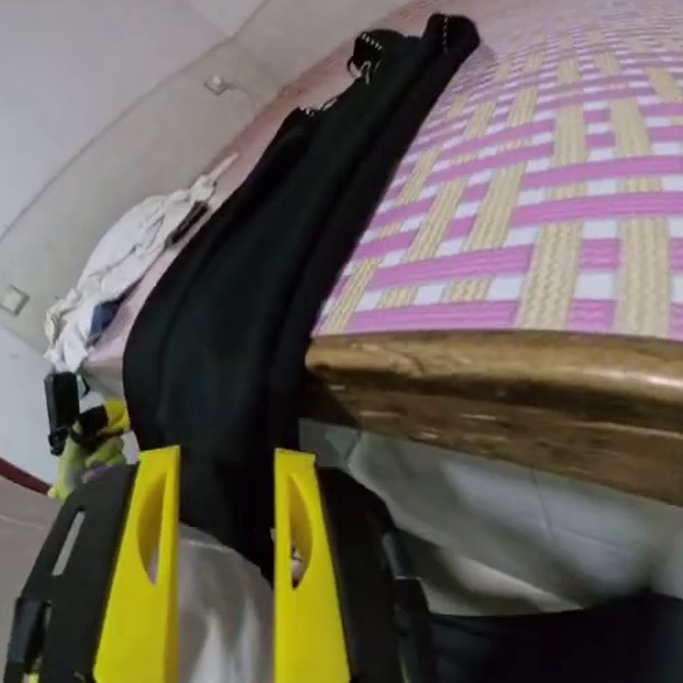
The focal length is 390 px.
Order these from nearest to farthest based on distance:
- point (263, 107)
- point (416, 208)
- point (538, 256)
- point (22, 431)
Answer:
1. point (538, 256)
2. point (416, 208)
3. point (22, 431)
4. point (263, 107)

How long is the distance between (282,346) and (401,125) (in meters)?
0.188

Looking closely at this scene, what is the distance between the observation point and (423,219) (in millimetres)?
174

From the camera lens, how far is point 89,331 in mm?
803

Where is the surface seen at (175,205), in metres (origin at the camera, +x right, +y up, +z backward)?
(-0.470, 0.436, -1.099)

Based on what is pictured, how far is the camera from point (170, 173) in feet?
5.152

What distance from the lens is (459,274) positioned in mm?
135

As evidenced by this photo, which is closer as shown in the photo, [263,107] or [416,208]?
[416,208]

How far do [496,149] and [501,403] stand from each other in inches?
4.94

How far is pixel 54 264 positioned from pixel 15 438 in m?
0.703

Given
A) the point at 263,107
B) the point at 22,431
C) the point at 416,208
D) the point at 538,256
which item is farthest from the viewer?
the point at 263,107

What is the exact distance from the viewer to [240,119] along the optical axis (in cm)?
183.1

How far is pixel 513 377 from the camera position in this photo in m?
0.107

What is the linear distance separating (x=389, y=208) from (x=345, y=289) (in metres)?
0.058

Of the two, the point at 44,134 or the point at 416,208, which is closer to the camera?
the point at 416,208

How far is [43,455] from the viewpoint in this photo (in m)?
1.145

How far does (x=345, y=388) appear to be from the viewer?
16.8cm

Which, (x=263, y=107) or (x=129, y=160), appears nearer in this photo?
(x=129, y=160)

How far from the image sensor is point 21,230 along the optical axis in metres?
1.134

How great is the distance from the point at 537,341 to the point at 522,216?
2.20 inches

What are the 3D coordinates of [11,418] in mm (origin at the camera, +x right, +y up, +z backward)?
(-1217, -216, -1067)

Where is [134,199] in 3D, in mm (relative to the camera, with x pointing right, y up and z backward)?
(-808, 647, -1454)

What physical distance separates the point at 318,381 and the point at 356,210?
0.319 feet
